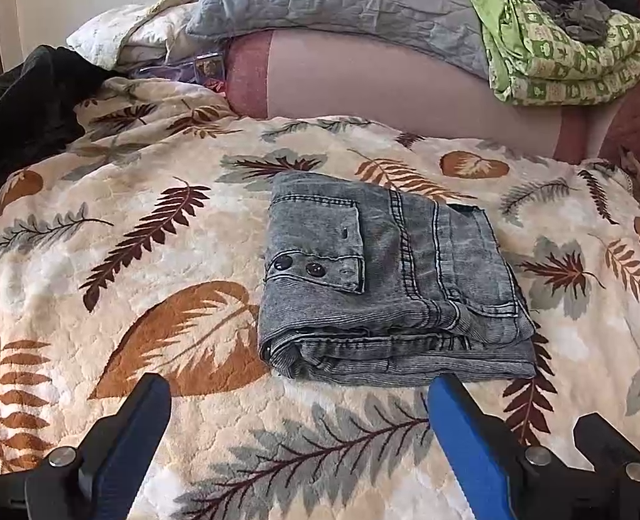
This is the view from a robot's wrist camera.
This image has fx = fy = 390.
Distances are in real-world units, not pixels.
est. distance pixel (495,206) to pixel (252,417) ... 41.0cm.
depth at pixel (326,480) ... 20.2cm.
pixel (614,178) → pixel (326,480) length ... 83.1cm.
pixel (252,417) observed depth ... 22.9cm.
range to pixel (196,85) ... 68.9cm.
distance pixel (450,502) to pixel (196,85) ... 77.4cm.
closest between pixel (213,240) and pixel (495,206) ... Pixel (213,240).
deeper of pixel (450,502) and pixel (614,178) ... Pixel (614,178).
